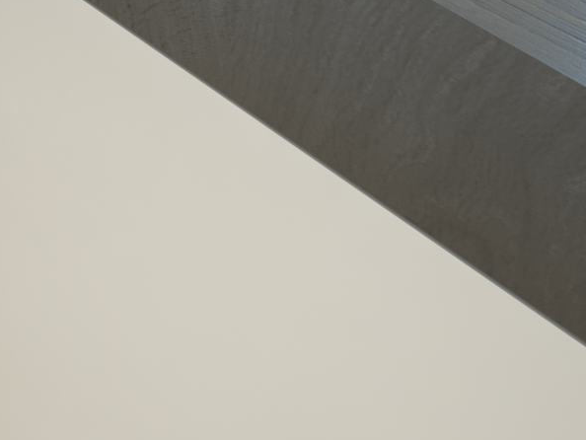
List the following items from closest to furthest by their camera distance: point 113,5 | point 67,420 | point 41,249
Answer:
1. point 113,5
2. point 41,249
3. point 67,420

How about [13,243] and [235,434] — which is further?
[13,243]

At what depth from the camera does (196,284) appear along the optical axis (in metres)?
0.21

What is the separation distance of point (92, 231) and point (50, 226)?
0.7 inches

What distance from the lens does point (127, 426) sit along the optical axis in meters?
0.25

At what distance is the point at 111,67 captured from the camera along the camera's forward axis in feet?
0.65

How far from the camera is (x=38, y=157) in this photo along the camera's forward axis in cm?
23

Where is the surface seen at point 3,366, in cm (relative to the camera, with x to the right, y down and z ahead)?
(-10, 5, 28)

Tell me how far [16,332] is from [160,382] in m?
0.06

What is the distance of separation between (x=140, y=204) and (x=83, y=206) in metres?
0.02

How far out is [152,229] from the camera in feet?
0.70

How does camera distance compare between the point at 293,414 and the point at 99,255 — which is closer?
the point at 293,414

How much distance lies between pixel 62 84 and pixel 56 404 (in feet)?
0.37

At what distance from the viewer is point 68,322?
0.25m

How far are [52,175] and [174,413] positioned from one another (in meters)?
0.07

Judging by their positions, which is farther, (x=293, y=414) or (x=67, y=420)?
(x=67, y=420)

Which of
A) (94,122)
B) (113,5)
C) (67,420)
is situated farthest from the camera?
(67,420)

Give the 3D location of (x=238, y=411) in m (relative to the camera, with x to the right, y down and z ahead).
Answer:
(-0.01, 0.05, 0.22)

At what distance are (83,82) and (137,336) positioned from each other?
0.07m

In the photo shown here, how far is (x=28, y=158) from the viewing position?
0.23 metres

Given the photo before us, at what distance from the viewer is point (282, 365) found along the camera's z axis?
204mm

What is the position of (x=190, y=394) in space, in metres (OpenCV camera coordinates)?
(-0.03, 0.05, 0.23)

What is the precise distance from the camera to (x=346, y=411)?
7.8 inches
